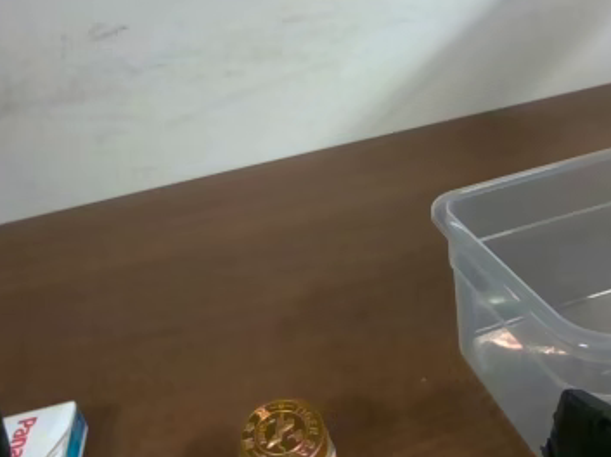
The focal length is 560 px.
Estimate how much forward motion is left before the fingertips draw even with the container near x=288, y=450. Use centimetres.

9.9 centimetres

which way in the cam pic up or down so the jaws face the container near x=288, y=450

down

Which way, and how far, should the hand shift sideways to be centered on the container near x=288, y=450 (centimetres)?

0.2 centimetres right

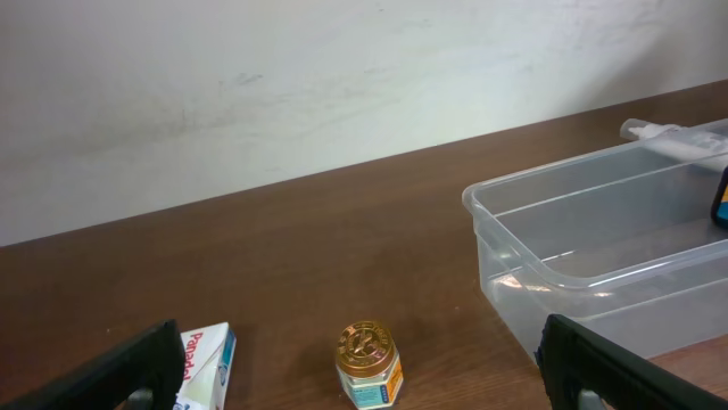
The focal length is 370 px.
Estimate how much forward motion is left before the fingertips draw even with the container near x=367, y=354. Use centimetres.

9.9 centimetres

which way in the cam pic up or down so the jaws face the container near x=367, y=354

down

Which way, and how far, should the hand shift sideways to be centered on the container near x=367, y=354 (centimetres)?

0.2 centimetres right

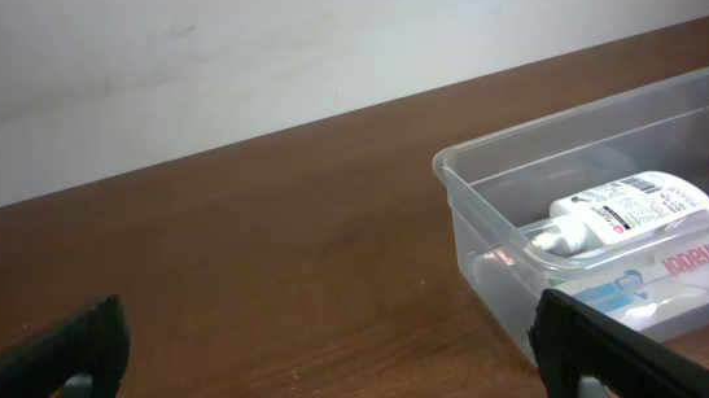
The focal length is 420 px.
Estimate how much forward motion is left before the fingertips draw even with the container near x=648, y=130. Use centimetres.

25.4 centimetres

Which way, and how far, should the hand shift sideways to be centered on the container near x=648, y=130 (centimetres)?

26.1 centimetres right

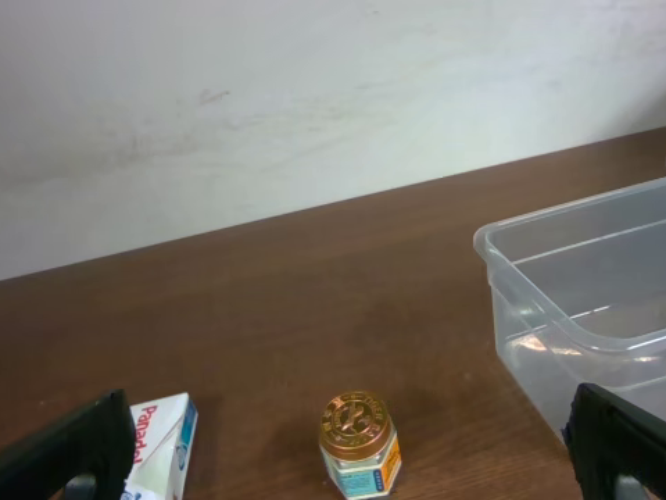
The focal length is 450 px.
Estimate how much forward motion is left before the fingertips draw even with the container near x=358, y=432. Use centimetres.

9.9 centimetres

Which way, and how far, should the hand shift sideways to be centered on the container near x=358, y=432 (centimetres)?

0.2 centimetres right

